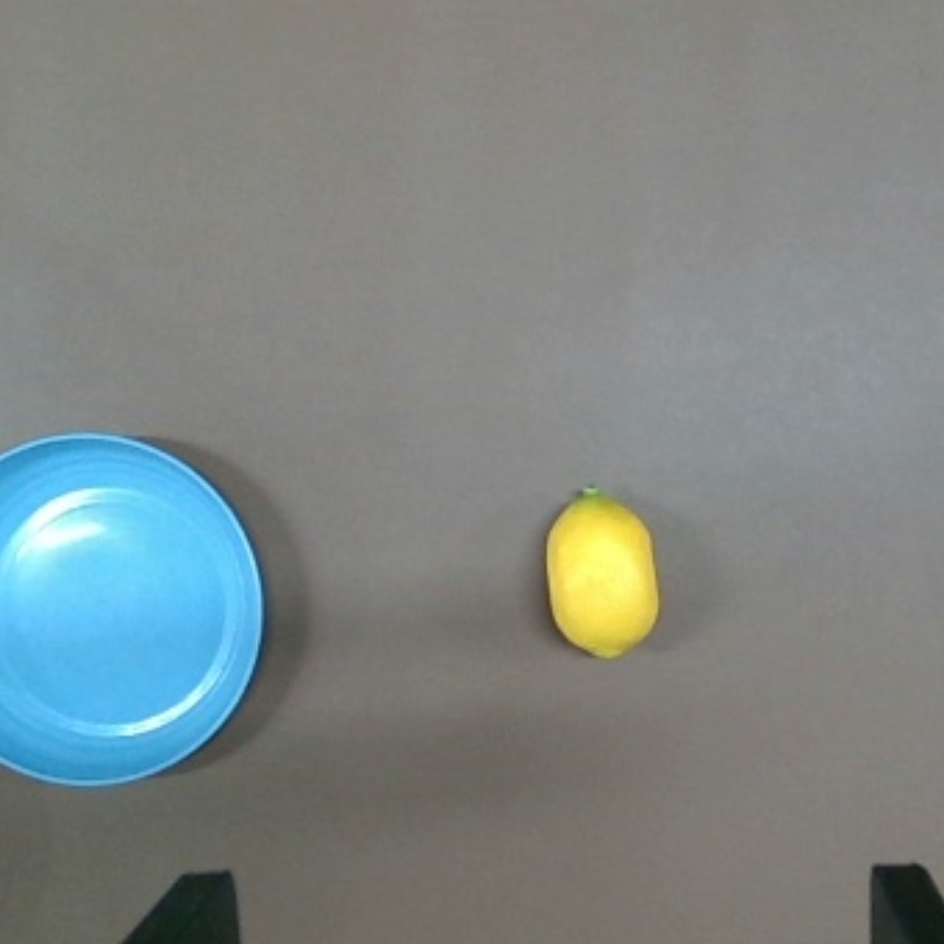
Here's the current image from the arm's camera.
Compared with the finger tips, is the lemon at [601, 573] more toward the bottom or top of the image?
top
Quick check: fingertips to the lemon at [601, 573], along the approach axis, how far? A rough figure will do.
40 centimetres
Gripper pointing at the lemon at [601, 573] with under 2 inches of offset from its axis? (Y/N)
Y
